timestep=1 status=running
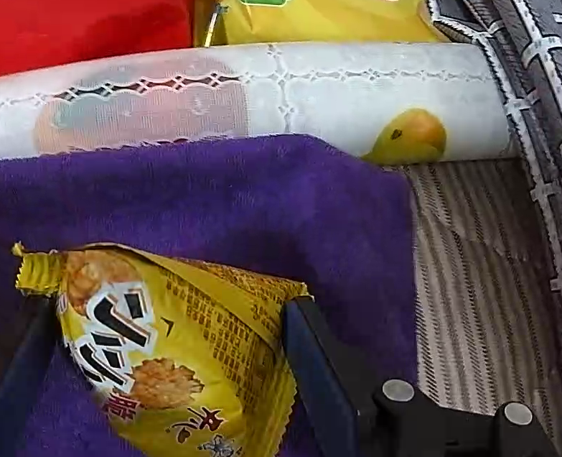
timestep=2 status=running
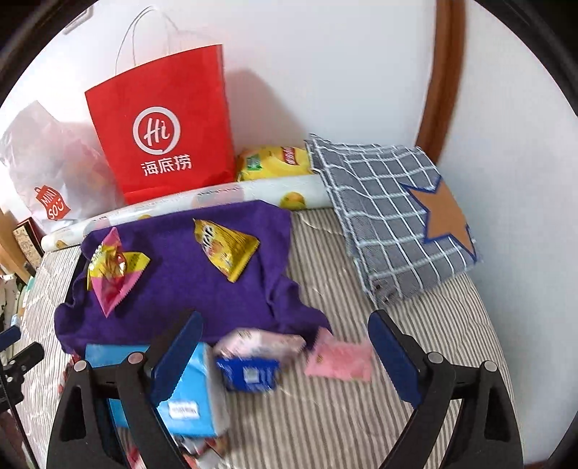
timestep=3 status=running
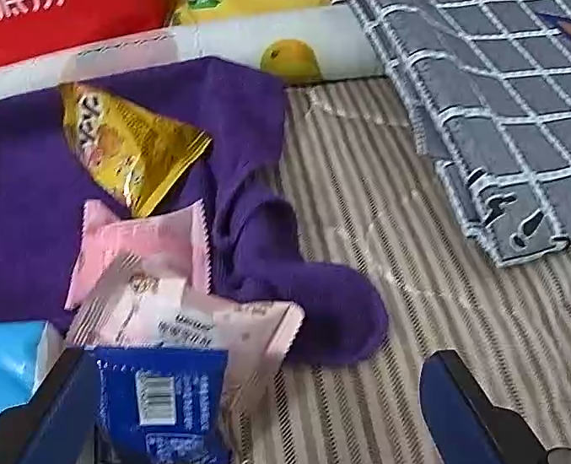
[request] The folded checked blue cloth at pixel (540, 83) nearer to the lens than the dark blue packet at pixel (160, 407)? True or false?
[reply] false
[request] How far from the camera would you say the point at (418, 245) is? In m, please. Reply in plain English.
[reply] About 0.260 m.
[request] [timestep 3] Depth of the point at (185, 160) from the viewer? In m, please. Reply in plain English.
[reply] The point at (185, 160) sits about 0.294 m away.
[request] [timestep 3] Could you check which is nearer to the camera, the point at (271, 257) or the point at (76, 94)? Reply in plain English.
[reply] The point at (271, 257).
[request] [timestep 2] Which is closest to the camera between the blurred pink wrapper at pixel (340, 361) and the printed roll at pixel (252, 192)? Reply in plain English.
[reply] It looks like the blurred pink wrapper is nearer.
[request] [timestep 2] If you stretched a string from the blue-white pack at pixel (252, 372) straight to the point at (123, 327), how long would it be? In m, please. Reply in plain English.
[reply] Roughly 0.194 m.
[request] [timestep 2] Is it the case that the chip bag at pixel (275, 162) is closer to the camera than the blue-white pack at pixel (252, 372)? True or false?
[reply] false
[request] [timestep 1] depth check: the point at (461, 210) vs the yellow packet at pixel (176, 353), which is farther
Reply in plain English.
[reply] It would be the point at (461, 210).
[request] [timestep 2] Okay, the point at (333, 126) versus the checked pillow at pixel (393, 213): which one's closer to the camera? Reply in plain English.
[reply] It's the checked pillow at pixel (393, 213).
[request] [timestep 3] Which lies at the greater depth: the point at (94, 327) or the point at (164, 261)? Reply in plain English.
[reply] That would be the point at (164, 261).
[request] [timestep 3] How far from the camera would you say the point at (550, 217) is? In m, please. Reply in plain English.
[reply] Estimated at 0.231 m.
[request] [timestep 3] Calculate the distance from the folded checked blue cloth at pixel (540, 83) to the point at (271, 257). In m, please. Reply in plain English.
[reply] Somewhere around 0.224 m.
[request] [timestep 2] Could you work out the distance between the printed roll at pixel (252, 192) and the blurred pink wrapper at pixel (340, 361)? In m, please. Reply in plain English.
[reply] Looks like 0.266 m.
